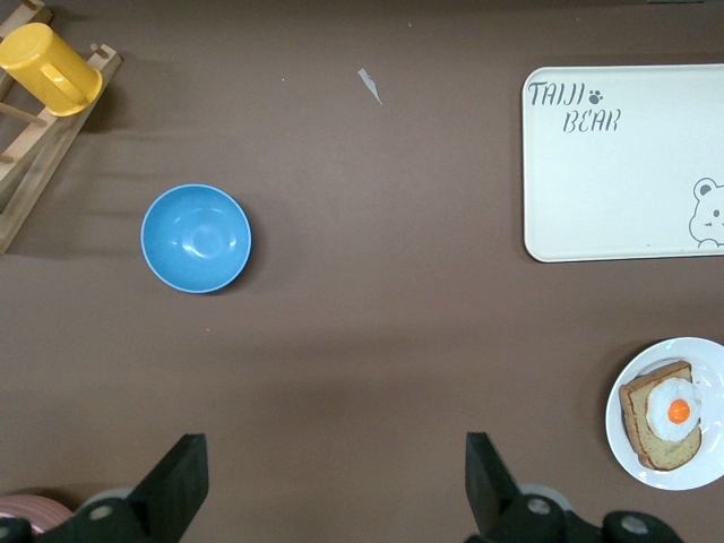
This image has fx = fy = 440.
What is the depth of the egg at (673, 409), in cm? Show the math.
Physical span ≈ 9.0 cm
Edge pixels: (673, 378), (673, 440)
Apparent span = 440 - 378 = 62 px
Distance = focal length * physical span / apparent span = 440 * 9.0 / 62 = 63.9 cm
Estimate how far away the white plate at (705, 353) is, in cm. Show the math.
Physical span ≈ 21.8 cm
Edge pixels: (664, 341), (664, 489)
Apparent span = 489 - 341 = 148 px
Distance = focal length * physical span / apparent span = 440 * 21.8 / 148 = 64.8 cm
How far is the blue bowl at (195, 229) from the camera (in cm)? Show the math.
Physical span ≈ 13.4 cm
Edge pixels: (140, 238), (250, 238)
Apparent span = 250 - 140 = 110 px
Distance = focal length * physical span / apparent span = 440 * 13.4 / 110 = 53.6 cm
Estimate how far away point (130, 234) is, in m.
0.59
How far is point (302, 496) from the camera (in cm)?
62.5
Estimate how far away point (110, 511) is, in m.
0.10
